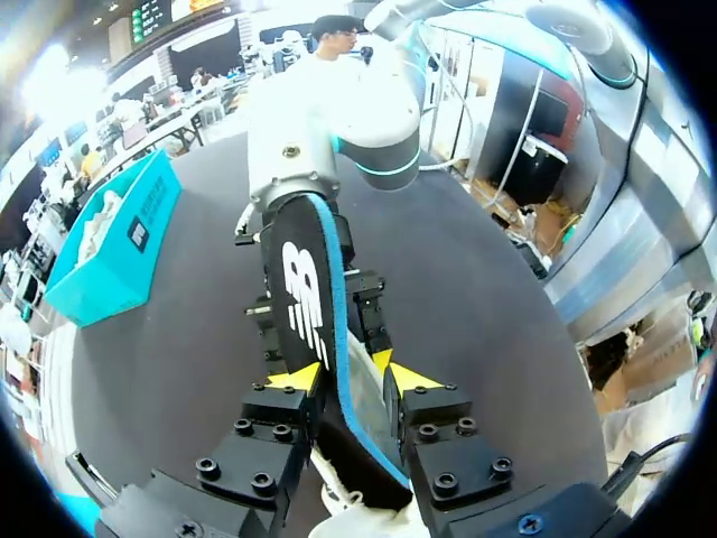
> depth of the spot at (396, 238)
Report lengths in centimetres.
Close to 35.9 centimetres.
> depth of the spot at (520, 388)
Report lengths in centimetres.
Close to 22.2 centimetres.
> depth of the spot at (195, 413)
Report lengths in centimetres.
Close to 20.6 centimetres.
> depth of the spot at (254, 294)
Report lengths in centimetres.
Close to 30.4 centimetres.
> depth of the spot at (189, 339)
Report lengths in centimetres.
Close to 26.2 centimetres.
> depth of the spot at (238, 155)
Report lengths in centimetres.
Close to 55.5 centimetres.
